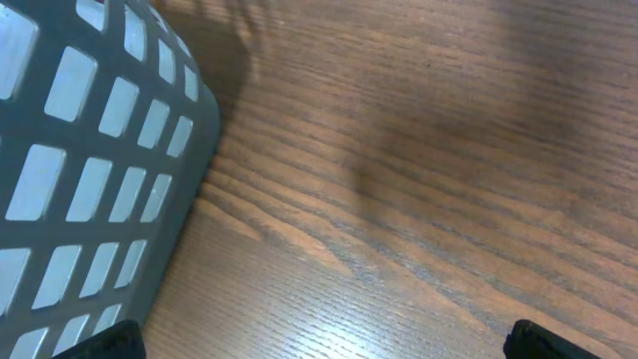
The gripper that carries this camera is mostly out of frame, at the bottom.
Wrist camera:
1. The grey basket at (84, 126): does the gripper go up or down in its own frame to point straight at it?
up
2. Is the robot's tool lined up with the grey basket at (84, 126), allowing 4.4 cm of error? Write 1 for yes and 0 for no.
0
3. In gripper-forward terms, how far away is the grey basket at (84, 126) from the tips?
about 5.3 cm
